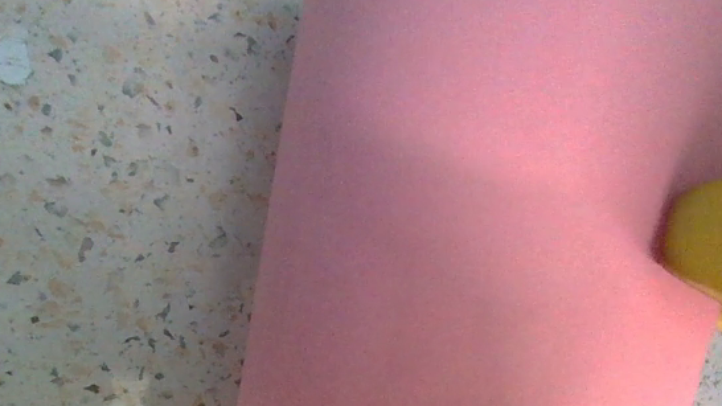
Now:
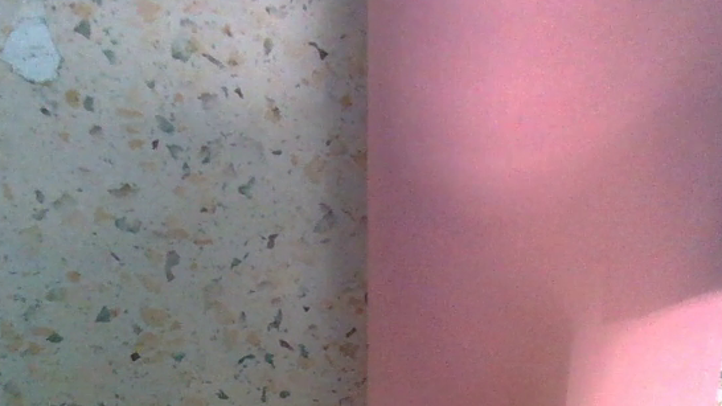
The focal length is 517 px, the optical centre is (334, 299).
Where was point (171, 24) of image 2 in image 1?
[126, 69]
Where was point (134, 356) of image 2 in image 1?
[34, 319]
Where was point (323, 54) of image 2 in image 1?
[239, 117]
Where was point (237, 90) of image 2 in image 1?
[168, 127]
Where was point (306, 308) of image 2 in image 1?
[190, 307]
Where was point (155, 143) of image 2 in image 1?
[93, 151]
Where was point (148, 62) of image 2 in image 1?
[102, 91]
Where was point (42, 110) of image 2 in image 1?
[6, 105]
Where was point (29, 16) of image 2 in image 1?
[14, 35]
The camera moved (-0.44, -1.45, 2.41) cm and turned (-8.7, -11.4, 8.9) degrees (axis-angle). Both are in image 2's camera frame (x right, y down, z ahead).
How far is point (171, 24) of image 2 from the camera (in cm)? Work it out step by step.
Match in image 1: (126, 69)
Lens distortion: small
With the camera's turn undone = (126, 69) rotated by (8.7, 11.4, -8.9) degrees = (188, 16)
Shift in x = 188 − 171 = 17 px
Pixels from centre = 188 − 334 = -146 px
Depth = (focal length × move right − pixels from centre × move ahead) ÷ shift = (517 × (-0.44) − (-146) × 2.41) ÷ 17 = (-227.48 − (-351.86)) ÷ 17 = 124.38 ÷ 17 = 7.3 cm
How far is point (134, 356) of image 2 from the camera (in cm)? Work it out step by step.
Match in image 1: (34, 319)
Lens distortion: small
With the camera's turn undone = (34, 319) rotated by (8.7, 11.4, -8.9) degrees = (159, 277)
Shift in y = 277 − 356 = -79 px
Pixels from centre = 277 − 299 = -22 px
Depth = (focal length × move down − pixels from centre × move ahead) ÷ shift = (517 × (-1.45) − (-22) × 2.41) ÷ (-79) = (-749.65 − (-53.02)) ÷ (-79) = -696.63 ÷ (-79) = 8.8 cm
